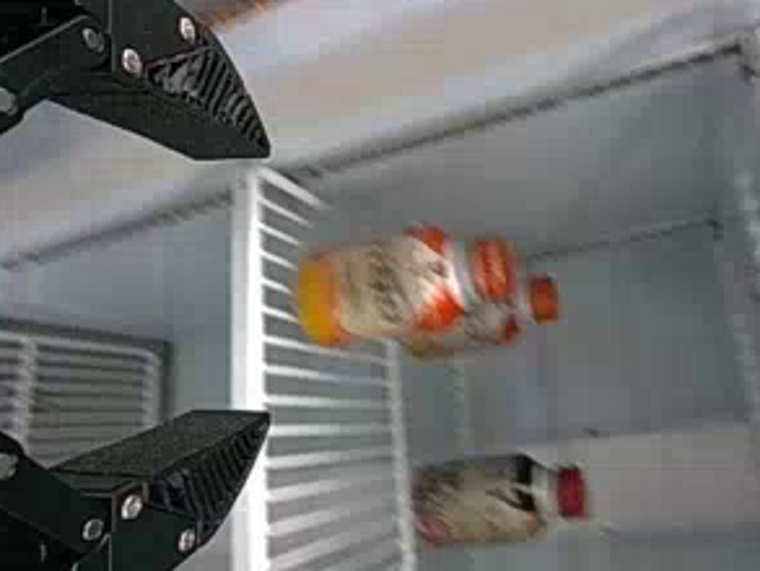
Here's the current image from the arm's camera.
Operator: What's the grasp width for the bottle seen at (486, 499)?
Robot: 5.8 cm
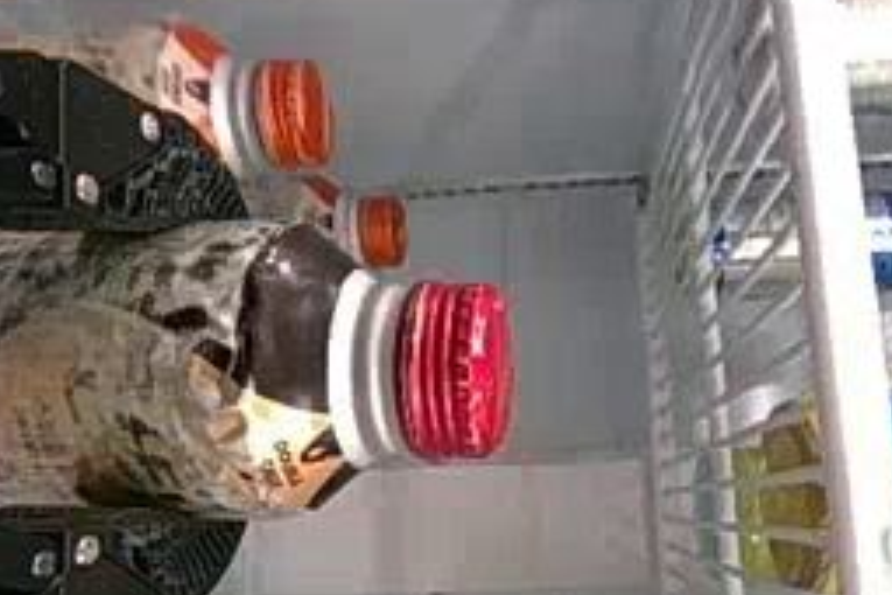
Operator: What's the grasp width for the ribbed red cap seen at (456, 362)?
Robot: 2.3 cm
